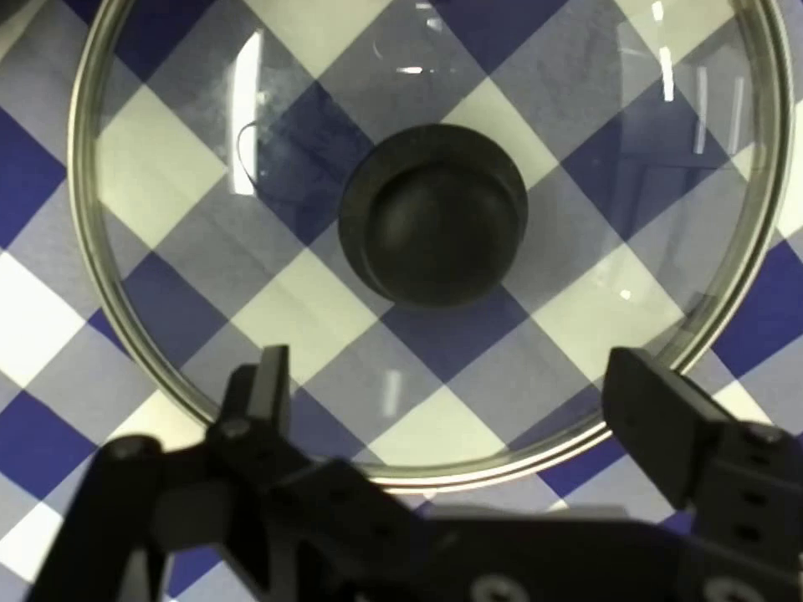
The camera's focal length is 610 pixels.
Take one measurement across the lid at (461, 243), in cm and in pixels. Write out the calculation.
True size ~ 25.1 cm
Endpoints: (81, 243), (766, 243)
Apparent size = 766 - 81 = 685 px
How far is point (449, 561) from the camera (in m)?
0.077
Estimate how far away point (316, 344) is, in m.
0.249
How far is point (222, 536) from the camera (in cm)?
11.6
